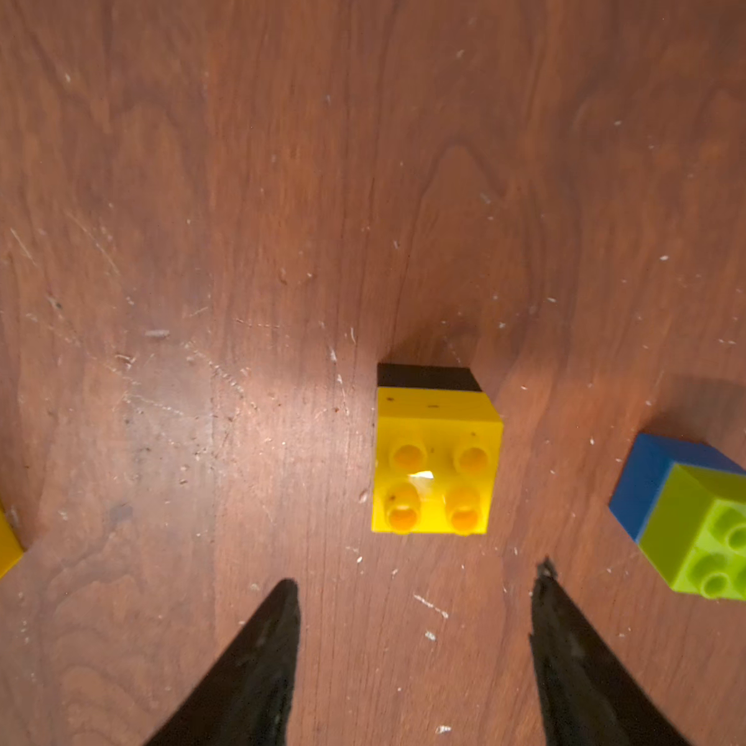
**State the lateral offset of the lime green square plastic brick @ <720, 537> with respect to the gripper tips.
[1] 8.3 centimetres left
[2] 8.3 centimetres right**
2

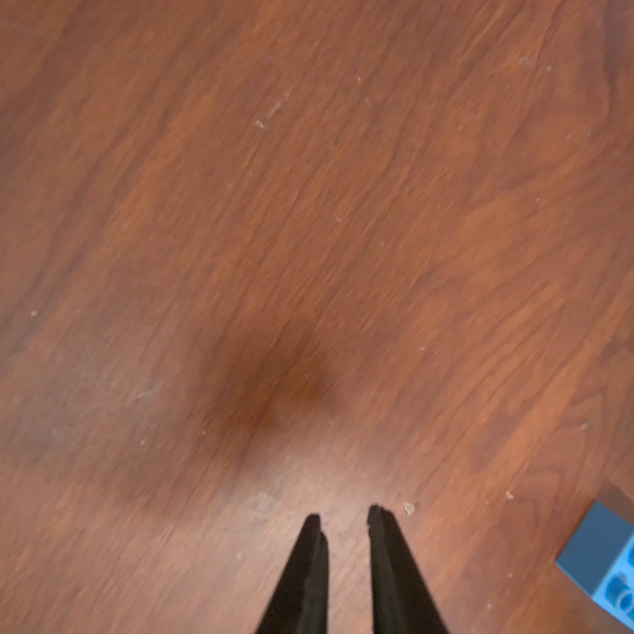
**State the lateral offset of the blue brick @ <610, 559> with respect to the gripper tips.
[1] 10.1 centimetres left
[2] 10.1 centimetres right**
2

